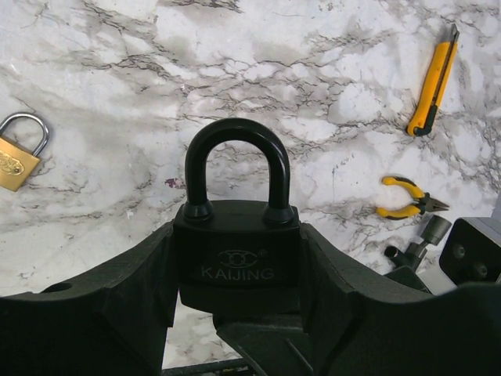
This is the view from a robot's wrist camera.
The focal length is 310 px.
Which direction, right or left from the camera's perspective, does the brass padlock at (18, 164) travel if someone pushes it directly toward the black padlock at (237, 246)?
right

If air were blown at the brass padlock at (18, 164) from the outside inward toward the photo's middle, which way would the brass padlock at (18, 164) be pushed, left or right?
right

